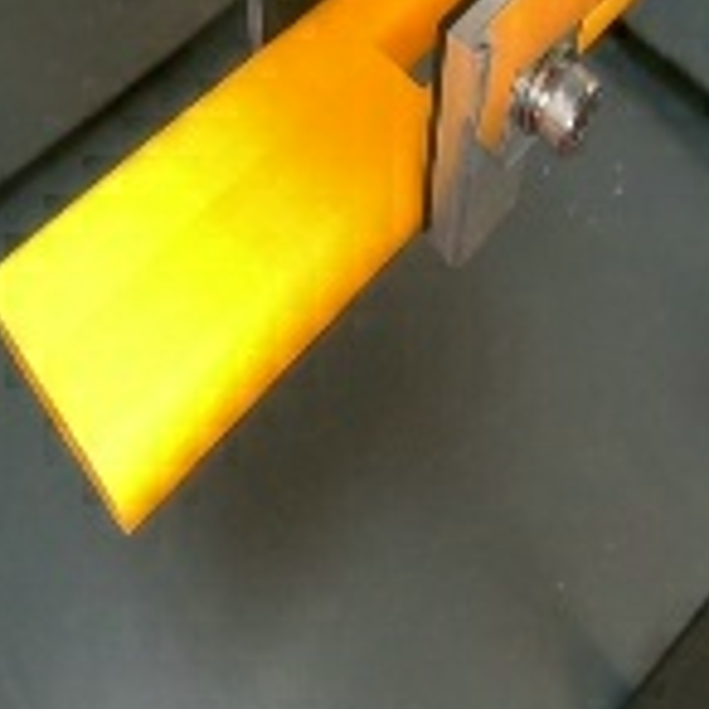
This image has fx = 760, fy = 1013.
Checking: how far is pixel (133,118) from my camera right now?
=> Close to 0.256 meters.
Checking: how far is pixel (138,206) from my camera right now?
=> Close to 0.119 meters.
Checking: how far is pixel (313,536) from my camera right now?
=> Close to 0.207 meters.
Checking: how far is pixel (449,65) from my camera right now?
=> Close to 0.106 meters.
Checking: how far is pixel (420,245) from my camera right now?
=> Close to 0.241 meters.
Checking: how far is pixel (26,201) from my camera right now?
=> Close to 0.243 meters.
